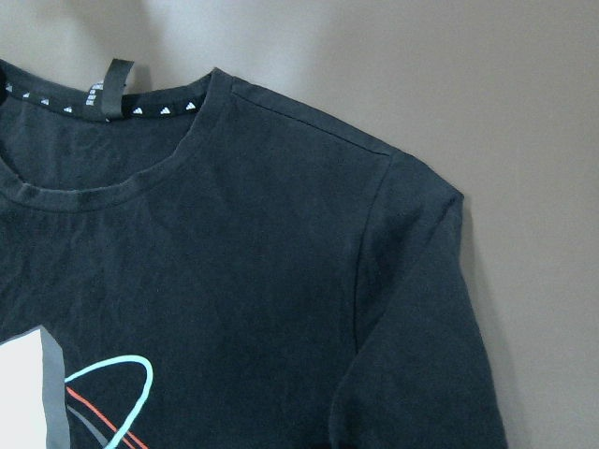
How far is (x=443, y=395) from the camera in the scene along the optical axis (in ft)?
0.74

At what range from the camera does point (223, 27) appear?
36.3cm

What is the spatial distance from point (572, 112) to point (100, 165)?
33.4 cm

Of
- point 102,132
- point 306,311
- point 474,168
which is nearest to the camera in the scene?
point 306,311

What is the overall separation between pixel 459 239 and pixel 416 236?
2.5 centimetres

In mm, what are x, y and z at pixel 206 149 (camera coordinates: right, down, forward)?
(-68, -53, 310)

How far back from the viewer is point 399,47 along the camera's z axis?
1.097 feet

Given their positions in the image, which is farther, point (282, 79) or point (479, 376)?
point (282, 79)

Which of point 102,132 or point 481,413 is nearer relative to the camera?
point 481,413

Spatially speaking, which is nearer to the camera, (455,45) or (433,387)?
(433,387)

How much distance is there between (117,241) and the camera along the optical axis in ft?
0.95

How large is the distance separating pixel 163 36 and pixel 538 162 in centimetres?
30.7

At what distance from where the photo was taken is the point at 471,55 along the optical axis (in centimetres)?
32.4

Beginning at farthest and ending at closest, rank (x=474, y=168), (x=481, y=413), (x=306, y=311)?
(x=474, y=168), (x=306, y=311), (x=481, y=413)

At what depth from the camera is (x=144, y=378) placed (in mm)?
254

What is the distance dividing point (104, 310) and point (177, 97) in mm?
164

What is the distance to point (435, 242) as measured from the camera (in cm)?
26.6

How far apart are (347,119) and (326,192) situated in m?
0.06

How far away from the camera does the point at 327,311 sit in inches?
10.12

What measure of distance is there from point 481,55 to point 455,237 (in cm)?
15.2

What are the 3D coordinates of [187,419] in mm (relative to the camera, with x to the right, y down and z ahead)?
(-63, 110, 243)

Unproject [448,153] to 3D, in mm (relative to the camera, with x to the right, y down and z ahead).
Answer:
(100, -47, 293)

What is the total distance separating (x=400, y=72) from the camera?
0.33 metres
